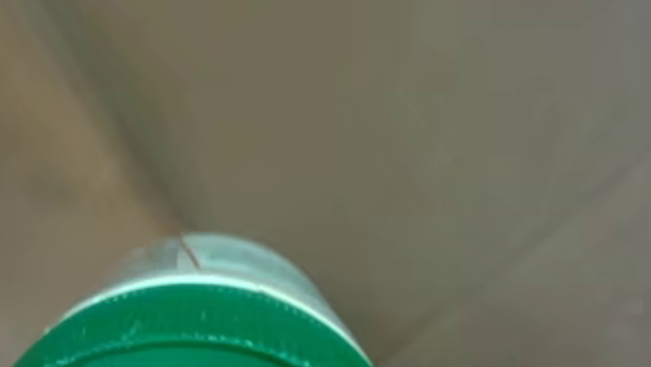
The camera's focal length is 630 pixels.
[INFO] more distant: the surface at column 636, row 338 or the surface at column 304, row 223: The surface at column 304, row 223.
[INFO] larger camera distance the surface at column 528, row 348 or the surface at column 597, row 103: The surface at column 528, row 348.
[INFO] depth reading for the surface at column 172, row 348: 7.1 centimetres.
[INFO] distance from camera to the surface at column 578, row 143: 26.7 centimetres.
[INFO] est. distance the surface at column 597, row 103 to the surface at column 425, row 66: 7.4 centimetres.
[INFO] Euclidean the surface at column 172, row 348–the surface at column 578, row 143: 22.9 centimetres.
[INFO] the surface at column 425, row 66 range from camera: 30.1 centimetres.
